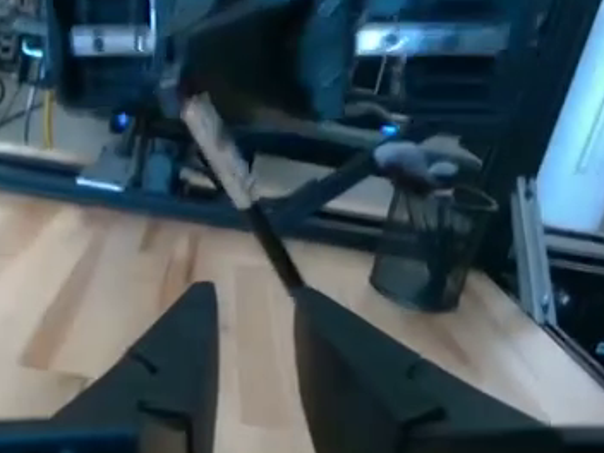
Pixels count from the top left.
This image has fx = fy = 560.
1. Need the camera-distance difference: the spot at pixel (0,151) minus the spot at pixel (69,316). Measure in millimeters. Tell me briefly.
The gap is 242 mm.
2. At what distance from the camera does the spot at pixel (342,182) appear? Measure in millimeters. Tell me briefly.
The camera is 583 mm from the spot at pixel (342,182).
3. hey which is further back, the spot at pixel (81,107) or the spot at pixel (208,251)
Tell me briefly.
It's the spot at pixel (208,251).
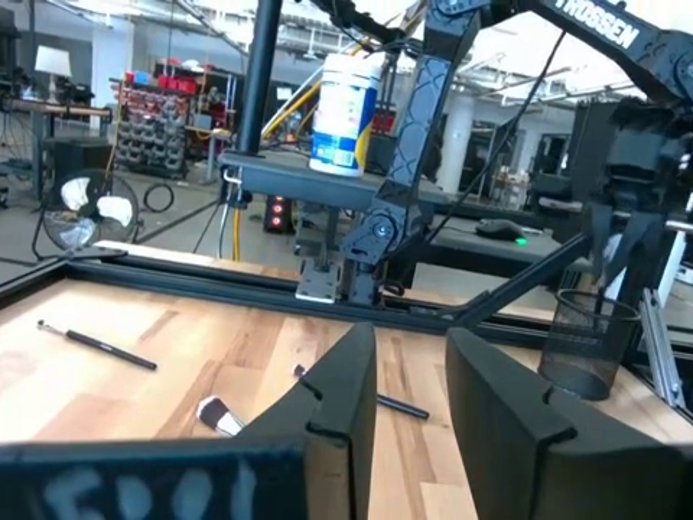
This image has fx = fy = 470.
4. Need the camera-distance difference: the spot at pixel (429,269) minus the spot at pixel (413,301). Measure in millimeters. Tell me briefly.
The gap is 307 mm.
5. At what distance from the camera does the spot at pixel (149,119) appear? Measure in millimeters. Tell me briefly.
The camera is 4517 mm from the spot at pixel (149,119).
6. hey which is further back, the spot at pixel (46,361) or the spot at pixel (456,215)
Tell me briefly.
It's the spot at pixel (456,215).
